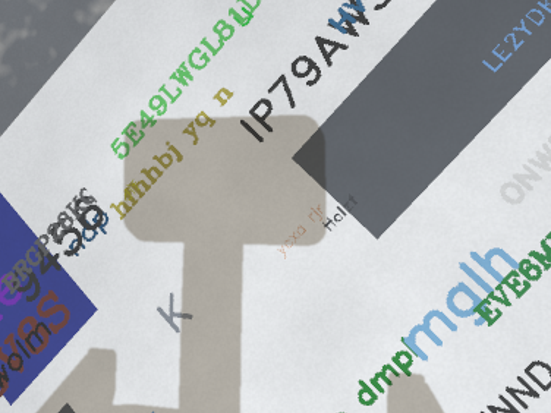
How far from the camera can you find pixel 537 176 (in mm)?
166

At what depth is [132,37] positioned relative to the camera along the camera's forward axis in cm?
20.8

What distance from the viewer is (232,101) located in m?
0.194

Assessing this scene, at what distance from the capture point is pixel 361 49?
18.5 cm

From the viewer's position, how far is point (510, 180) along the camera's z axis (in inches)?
6.59

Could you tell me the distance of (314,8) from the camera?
192mm

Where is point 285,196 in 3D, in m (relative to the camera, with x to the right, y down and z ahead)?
(0.002, -0.002, 0.184)

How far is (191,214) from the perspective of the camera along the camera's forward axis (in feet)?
0.629

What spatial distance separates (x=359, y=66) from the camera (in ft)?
0.605

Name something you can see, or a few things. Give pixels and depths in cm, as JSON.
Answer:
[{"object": "box", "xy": [409, 271], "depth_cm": 17.1}]
